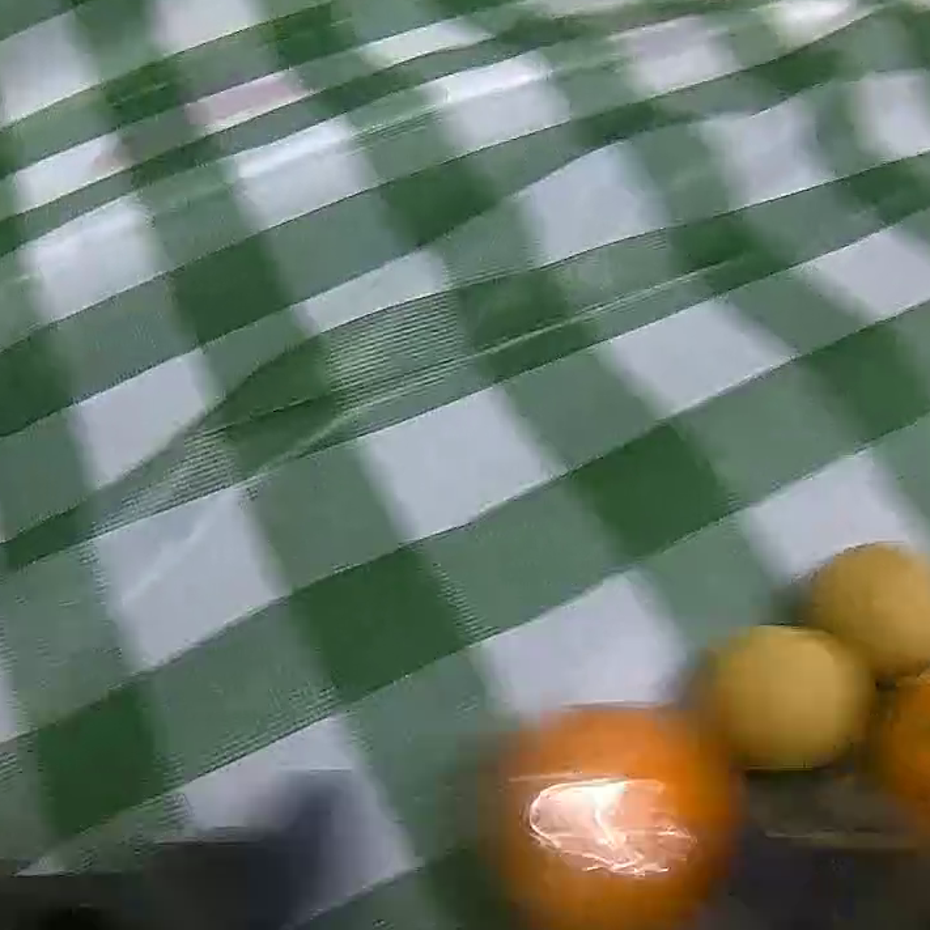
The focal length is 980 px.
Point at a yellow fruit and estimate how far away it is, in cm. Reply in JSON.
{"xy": [790, 697], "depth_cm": 15.3}
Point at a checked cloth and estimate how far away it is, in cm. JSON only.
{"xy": [208, 242], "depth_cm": 23.2}
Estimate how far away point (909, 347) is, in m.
0.212
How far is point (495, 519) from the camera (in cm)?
19.0
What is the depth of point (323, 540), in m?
0.188
